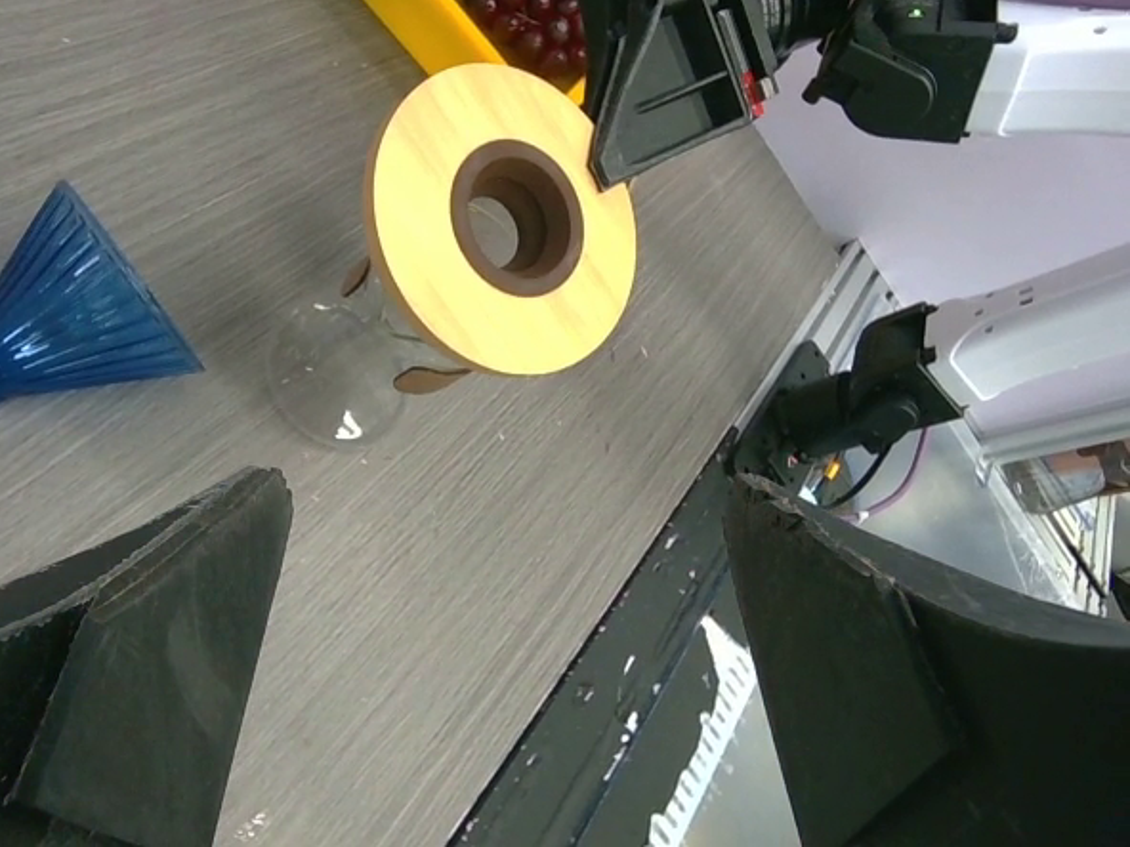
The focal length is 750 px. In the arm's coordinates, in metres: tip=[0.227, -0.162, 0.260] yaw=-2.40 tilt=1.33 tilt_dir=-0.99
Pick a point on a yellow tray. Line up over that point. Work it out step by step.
Yellow tray: at (424, 16)
Going straight down, the gripper lands at: (204, 611)
Error right in the picture ≈ 0.065 m
Error up in the picture ≈ 0.369 m
Picture right, in the arm's axes = (cos(yaw), sin(yaw)) = (cos(-2.40), sin(-2.40)) = (-0.737, -0.675)
Picture up, in the arm's axes = (-sin(yaw), cos(yaw)) = (0.675, -0.737)
Move = error right · picture right + error up · picture up = 0.065 · (-0.737, -0.675) + 0.369 · (0.675, -0.737) = (0.201, -0.316) m
New position = tip + move = (0.227, -0.162) + (0.201, -0.316) = (0.428, -0.478) m
Distance to move = √(0.201² + (-0.316)²) = 0.375 m
Lined up before moving (within 0.02 m)? 0.375 ≥ 0.02, so no
